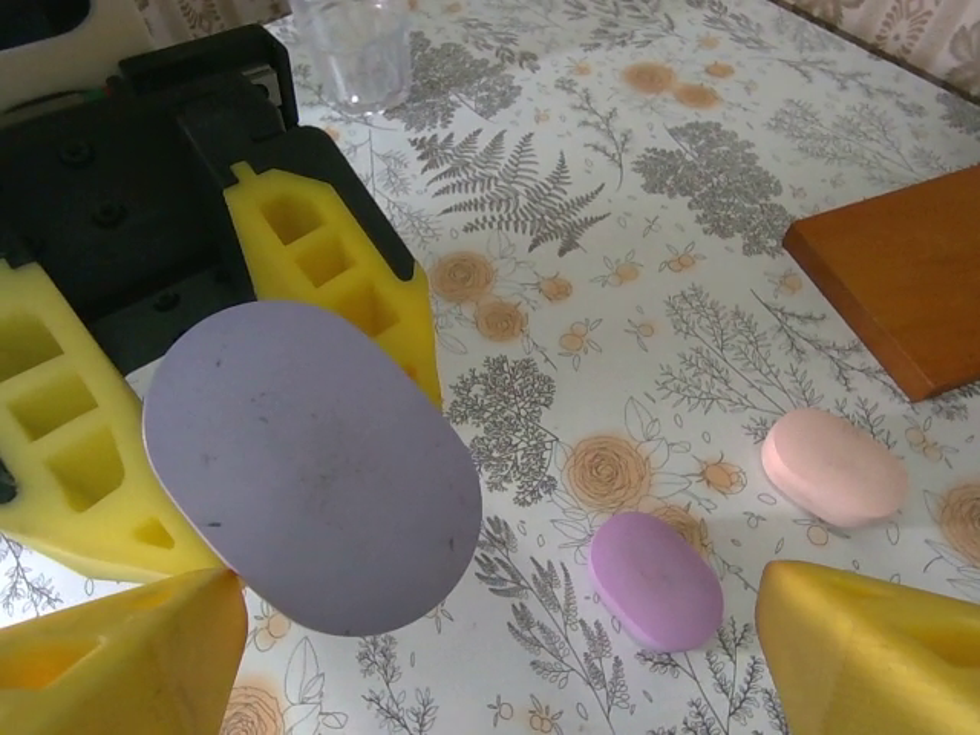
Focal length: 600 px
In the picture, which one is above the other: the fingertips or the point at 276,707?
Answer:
The fingertips
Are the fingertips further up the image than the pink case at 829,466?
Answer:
No
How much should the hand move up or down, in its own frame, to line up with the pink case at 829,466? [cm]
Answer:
Down 7.8 cm
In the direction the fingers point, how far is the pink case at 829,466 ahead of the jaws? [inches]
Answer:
Approx. 5.8 in
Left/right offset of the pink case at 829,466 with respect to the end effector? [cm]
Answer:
Right 14.7 cm
